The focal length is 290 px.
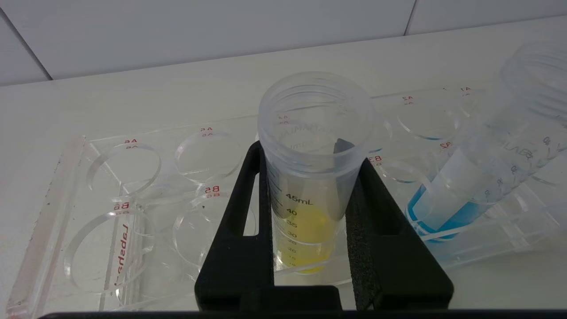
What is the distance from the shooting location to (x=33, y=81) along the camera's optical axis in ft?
0.961

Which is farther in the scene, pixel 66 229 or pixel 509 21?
pixel 509 21

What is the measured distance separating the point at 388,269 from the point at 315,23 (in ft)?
0.957

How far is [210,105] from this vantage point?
0.263 m

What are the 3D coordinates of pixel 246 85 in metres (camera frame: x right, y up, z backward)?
(-0.033, 0.071, -0.281)

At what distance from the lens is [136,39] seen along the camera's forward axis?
282mm

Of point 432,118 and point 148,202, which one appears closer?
point 148,202

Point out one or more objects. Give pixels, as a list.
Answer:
- clear tube rack (111, 208)

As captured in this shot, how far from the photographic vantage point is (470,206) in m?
0.133

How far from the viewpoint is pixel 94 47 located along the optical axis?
0.279 m

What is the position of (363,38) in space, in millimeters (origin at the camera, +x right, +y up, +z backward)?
(97, 138, -331)

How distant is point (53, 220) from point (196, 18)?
210mm

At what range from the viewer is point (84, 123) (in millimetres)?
251

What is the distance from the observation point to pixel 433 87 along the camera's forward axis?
0.910 feet

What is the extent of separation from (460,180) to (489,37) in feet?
1.003

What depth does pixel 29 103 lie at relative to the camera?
268 mm

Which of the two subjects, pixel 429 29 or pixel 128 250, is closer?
pixel 128 250

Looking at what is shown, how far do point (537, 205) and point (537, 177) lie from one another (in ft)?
0.087
